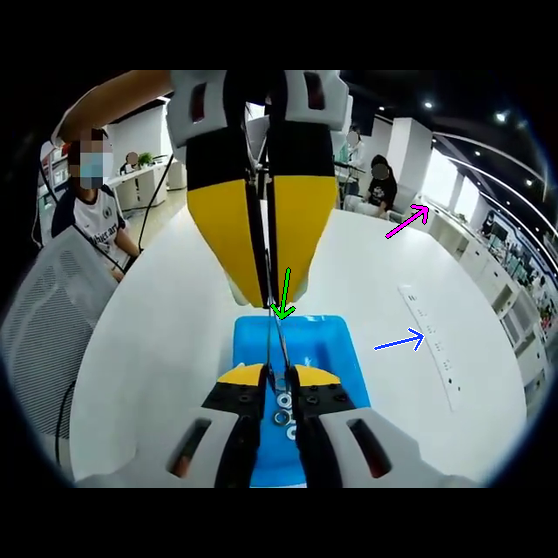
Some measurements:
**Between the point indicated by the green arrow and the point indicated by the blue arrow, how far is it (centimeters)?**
26.9 centimeters

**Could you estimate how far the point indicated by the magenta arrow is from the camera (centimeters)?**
210.8 centimeters

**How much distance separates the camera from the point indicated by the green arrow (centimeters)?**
19.3 centimeters

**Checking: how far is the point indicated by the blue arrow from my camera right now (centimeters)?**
25.2 centimeters

